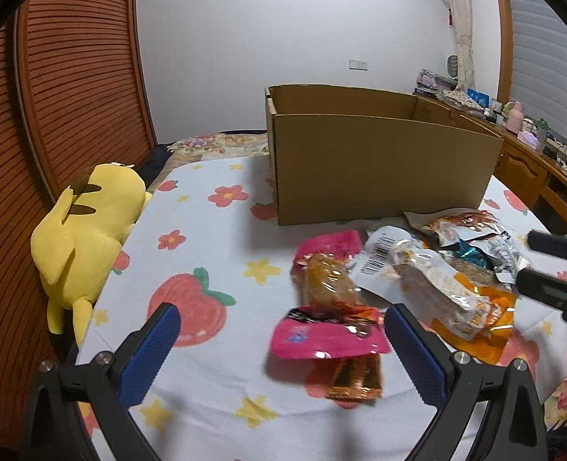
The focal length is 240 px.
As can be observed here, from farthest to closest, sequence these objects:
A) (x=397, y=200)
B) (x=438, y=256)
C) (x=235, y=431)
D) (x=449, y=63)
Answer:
(x=449, y=63)
(x=397, y=200)
(x=438, y=256)
(x=235, y=431)

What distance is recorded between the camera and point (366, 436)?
0.10m

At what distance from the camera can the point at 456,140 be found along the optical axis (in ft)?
0.67

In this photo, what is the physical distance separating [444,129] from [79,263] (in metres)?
0.64

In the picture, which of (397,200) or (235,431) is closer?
(235,431)

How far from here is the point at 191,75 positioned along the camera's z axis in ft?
5.26

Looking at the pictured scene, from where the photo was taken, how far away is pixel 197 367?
146 millimetres

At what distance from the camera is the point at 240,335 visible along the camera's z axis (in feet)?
0.55

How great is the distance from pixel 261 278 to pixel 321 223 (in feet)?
0.32

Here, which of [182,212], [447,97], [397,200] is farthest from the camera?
[447,97]

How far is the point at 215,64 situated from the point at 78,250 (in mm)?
1828

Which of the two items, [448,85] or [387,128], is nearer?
[387,128]

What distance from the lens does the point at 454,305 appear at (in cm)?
14.6

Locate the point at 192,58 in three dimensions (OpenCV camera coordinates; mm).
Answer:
(-729, -1393, 1507)

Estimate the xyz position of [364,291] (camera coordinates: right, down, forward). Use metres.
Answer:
(0.069, 0.051, 0.194)

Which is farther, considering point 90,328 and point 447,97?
point 447,97

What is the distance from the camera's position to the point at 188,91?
66.60 inches

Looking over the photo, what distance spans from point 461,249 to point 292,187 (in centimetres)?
18.7

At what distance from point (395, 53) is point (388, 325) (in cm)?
238.4

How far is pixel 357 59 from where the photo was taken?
1632mm

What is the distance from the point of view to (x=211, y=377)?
14.0 cm

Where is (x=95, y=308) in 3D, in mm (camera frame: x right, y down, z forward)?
(-183, 75, 176)
